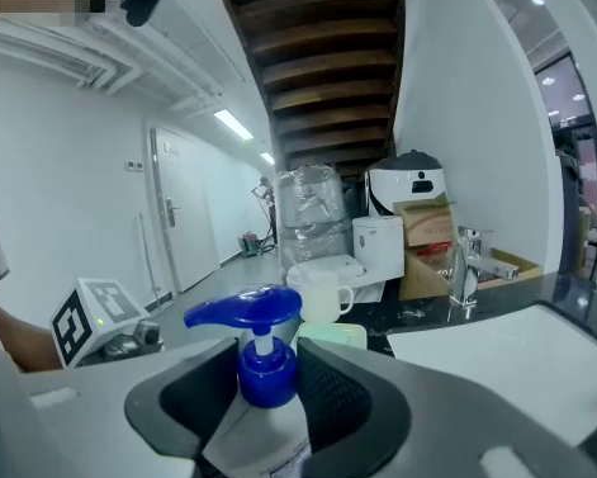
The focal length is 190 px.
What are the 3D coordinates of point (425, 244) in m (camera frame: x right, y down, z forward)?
(0.706, 0.024, 0.986)

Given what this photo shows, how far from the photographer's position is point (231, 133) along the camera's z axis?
343.0 cm

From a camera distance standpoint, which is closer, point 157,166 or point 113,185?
point 113,185

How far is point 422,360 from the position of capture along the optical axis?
0.810ft

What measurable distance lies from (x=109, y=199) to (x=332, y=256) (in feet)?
6.190

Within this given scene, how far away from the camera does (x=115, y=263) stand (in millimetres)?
1182

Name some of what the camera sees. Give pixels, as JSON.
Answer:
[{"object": "dispenser", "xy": [265, 439]}, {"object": "pump", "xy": [246, 311]}]

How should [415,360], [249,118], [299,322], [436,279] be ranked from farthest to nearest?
[249,118]
[436,279]
[299,322]
[415,360]

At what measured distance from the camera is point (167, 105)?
1.819 meters

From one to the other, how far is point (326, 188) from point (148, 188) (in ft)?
5.789

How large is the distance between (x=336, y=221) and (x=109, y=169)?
1974mm

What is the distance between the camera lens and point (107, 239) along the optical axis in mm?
1119

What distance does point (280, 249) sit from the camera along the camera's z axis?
1.486 meters

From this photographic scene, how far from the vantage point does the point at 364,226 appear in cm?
107.6

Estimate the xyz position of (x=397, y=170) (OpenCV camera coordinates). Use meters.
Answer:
(0.658, -0.449, 1.182)

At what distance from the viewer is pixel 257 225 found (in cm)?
460.1

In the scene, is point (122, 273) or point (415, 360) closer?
point (415, 360)

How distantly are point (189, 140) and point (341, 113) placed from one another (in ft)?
6.720
